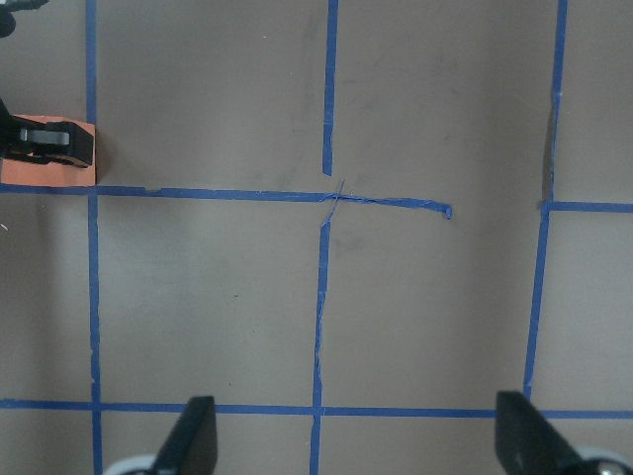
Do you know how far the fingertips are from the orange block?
About 41.4 cm
